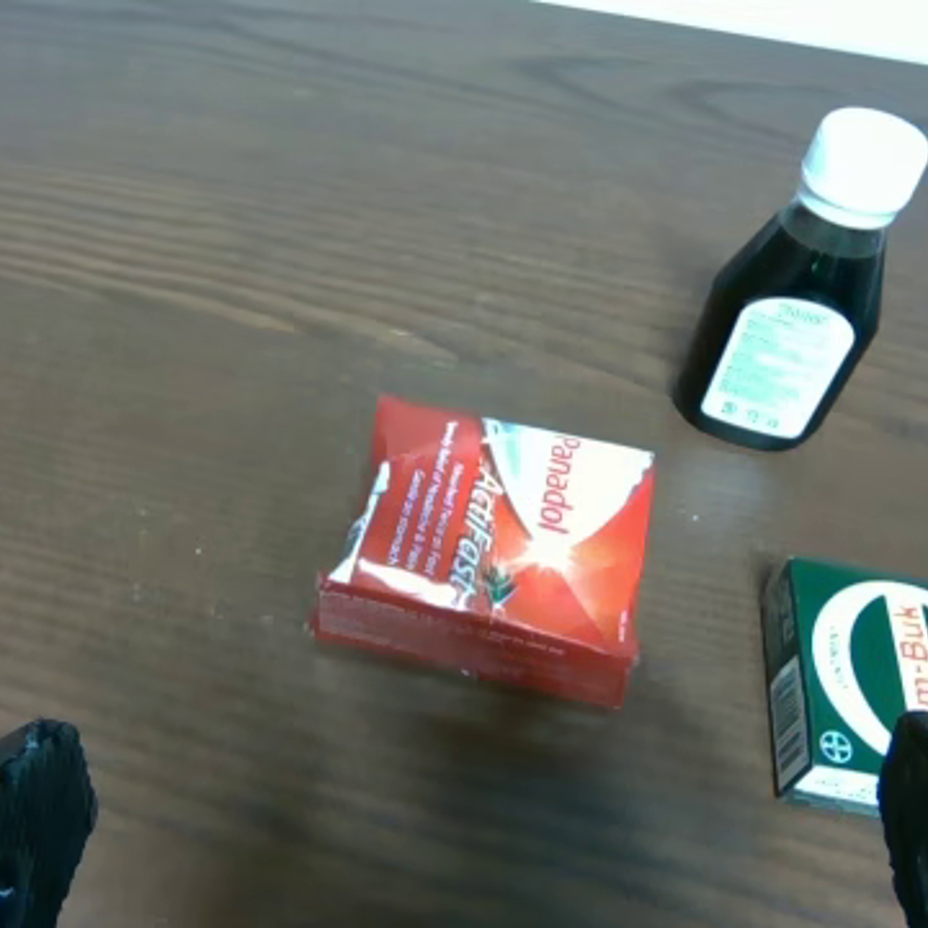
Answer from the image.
Pulling the barcode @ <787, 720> toward the side edge of the photo it's closest to: right or left?
=> right
Turning the photo upside down by flipping it top to bottom, on which side would the barcode appear, left or right?
=> right
Which way does the green box @ <885, 643> travel if it's shoved outward, away from the photo's middle, right or left?
=> right
In a vertically flipped version of this photo, is the green box @ <885, 643> on the right or left?
=> right
